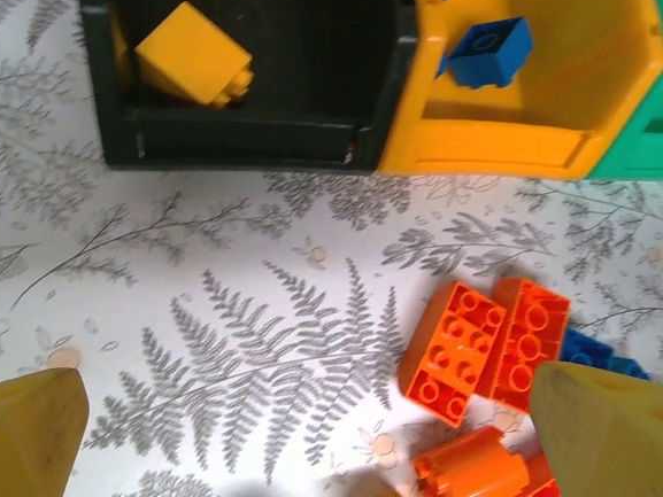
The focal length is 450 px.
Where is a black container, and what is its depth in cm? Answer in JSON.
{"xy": [326, 29], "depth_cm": 24.4}
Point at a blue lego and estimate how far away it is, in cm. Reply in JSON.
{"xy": [487, 57], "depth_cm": 23.2}
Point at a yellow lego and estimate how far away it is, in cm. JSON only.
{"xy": [189, 60], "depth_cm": 19.3}
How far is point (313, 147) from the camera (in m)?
0.197
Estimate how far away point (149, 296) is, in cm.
20.6
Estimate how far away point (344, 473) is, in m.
0.215
